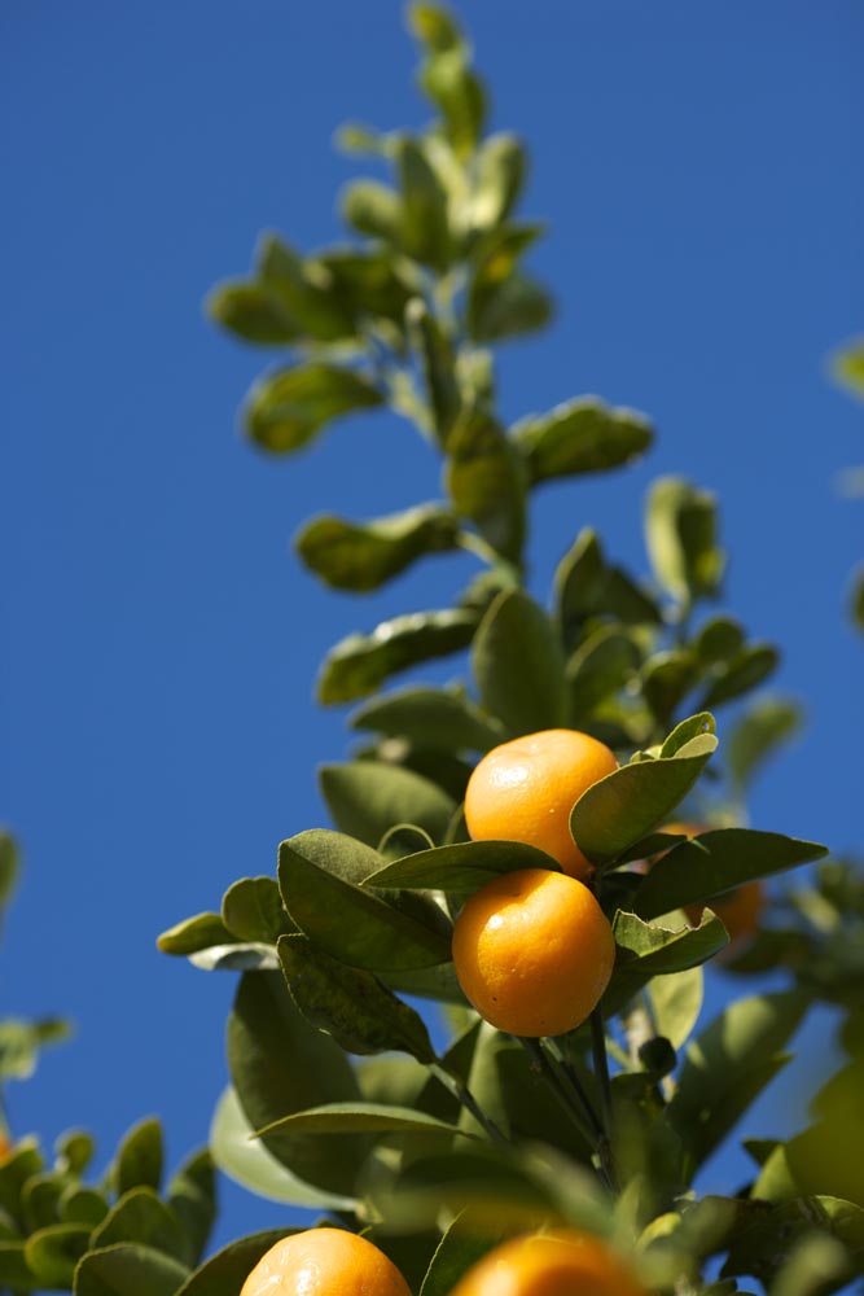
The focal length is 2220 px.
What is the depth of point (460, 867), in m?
0.53
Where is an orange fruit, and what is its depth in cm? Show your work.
Location: (534, 951)
Edge pixels: (520, 870), (548, 1034)
Apparent span = √((548 − 520)² + (1034 − 870)²) = 166 px
Physical span ≈ 3.9 cm
Depth = focal length × physical span / apparent span = 2220 × 3.9 / 166 = 52.2 cm
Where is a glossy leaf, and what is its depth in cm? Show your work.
Location: (289, 1082)
Edge pixels: (248, 973), (338, 1194)
Apparent span = √((338 − 248)² + (1194 − 973)²) = 239 px
Physical span ≈ 6.5 cm
Depth = focal length × physical span / apparent span = 2220 × 6.5 / 239 = 60.4 cm
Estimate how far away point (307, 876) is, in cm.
52.3
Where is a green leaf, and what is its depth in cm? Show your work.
Location: (363, 1121)
Edge pixels: (259, 1132), (472, 1134)
Apparent span = √((472 − 259)² + (1134 − 1132)²) = 213 px
Physical span ≈ 5.2 cm
Depth = focal length × physical span / apparent span = 2220 × 5.2 / 213 = 54.2 cm
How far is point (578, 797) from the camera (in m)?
0.55
